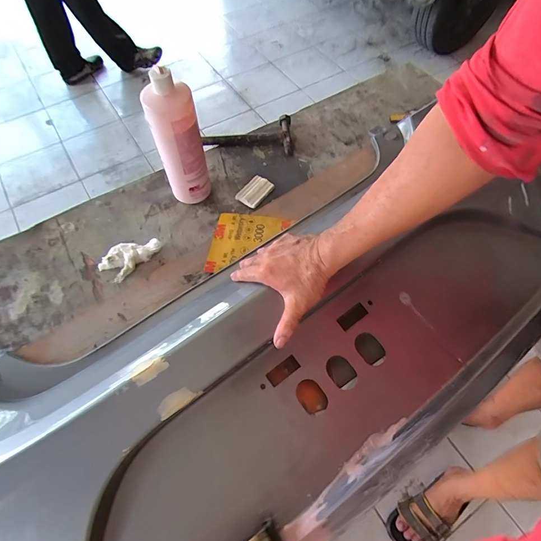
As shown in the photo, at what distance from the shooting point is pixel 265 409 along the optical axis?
1.625ft

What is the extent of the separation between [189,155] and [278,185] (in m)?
0.20

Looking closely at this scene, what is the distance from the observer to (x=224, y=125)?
5.649ft

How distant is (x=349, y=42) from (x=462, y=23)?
23.33 inches

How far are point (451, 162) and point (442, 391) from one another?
34.1cm

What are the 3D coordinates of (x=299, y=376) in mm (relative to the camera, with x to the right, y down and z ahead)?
(43, 156, 511)

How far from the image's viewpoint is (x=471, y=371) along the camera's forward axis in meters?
0.51

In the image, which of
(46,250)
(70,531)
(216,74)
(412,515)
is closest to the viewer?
(70,531)

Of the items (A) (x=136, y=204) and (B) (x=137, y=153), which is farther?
(B) (x=137, y=153)

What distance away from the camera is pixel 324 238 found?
17.34 inches

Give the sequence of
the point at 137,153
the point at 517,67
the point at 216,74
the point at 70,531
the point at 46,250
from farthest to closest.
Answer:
the point at 216,74
the point at 137,153
the point at 46,250
the point at 70,531
the point at 517,67

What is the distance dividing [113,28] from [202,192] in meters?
1.54

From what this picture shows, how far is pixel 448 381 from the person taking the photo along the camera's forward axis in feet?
1.68

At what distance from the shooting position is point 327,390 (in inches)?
20.12

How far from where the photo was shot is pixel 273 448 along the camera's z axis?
1.576ft

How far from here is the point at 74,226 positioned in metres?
0.69

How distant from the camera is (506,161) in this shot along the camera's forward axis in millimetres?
298

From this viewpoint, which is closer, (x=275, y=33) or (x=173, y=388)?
(x=173, y=388)

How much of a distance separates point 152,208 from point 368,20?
7.292ft

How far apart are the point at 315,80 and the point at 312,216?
62.84 inches

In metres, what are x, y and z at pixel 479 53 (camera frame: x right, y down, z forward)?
(0.175, -0.181, 0.290)

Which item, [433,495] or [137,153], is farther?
[137,153]

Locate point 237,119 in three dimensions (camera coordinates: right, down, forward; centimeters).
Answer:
(-16.8, -76.4, 176.4)
